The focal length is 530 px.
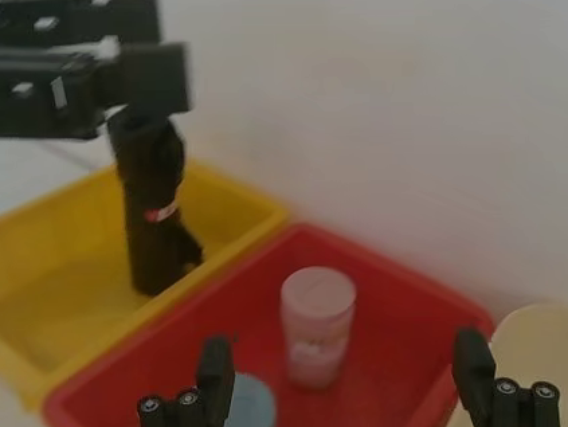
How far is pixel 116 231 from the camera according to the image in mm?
533

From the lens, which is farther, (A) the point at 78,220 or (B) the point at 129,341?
(A) the point at 78,220

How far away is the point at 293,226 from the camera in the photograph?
1.467 feet

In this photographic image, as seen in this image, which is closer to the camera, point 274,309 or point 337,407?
point 337,407

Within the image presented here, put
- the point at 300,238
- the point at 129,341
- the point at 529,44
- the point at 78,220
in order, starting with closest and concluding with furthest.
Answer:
the point at 529,44
the point at 129,341
the point at 300,238
the point at 78,220

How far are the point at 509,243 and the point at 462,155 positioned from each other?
0.245ft

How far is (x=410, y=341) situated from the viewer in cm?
41.4

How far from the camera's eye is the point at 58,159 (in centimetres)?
66.3

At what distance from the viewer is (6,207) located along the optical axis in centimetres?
58.0

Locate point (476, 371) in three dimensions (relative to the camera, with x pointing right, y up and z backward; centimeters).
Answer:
(5.8, -4.8, -15.3)

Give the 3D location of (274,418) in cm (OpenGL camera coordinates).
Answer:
(-0.5, -10.9, -27.6)

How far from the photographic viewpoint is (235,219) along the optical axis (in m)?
0.497

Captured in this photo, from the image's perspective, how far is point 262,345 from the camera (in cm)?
42.1

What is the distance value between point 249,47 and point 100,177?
18.5 centimetres

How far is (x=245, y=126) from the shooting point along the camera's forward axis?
481 millimetres

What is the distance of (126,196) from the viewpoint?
413 millimetres

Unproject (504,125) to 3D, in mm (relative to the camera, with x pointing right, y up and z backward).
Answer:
(145, 58, -339)

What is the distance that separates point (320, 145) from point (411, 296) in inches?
5.67

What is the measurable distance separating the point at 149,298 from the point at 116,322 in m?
0.036

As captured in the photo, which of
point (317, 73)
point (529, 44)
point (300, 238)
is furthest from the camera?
point (300, 238)

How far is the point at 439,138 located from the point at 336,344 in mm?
163

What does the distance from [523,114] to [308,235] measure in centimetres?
19.1

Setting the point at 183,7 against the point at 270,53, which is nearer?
the point at 270,53
